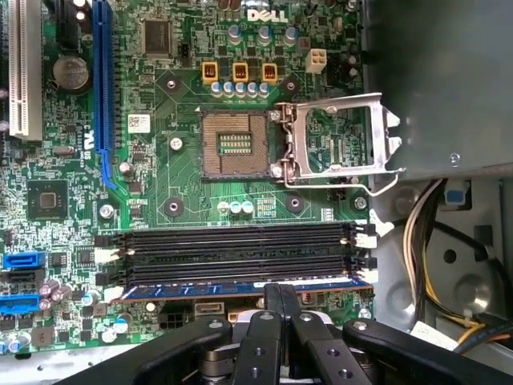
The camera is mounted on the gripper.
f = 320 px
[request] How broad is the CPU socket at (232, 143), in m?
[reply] 0.040 m
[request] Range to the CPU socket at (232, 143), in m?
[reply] 0.196 m
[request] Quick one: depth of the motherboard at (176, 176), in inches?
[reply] 7.6 in
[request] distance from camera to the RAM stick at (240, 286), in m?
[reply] 0.183 m
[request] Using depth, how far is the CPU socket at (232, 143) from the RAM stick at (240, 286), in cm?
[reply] 8.6 cm
